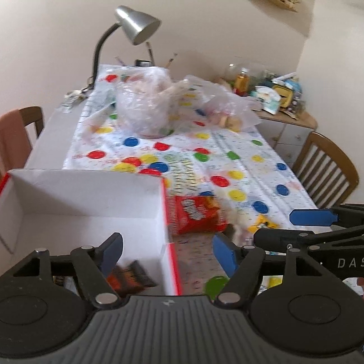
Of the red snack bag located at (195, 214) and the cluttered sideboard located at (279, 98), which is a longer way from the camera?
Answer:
cluttered sideboard
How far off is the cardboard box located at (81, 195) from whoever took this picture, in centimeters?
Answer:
33.5
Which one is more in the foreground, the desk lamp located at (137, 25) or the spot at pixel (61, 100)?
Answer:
desk lamp located at (137, 25)
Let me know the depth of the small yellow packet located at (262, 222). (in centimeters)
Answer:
44.9
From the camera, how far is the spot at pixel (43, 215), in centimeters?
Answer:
34.1
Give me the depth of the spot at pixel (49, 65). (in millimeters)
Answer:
745
